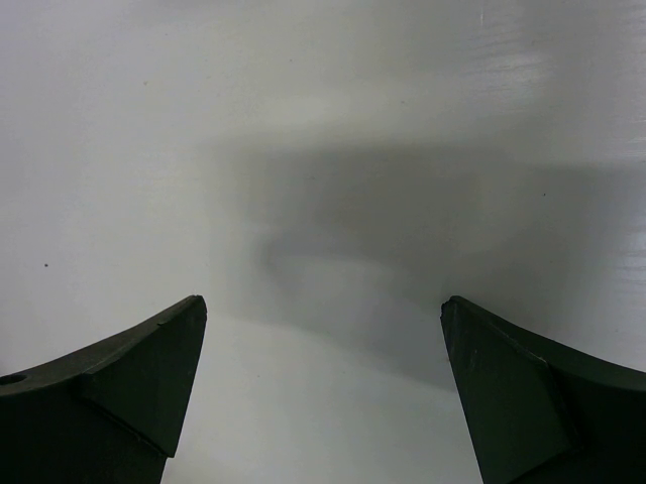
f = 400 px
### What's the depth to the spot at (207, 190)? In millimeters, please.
186 mm

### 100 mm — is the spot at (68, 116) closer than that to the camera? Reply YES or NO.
NO

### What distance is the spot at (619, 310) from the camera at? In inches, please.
4.6 in

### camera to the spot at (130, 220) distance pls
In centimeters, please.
22.6 cm

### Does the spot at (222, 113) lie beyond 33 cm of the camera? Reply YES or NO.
NO

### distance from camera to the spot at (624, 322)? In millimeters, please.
118 mm

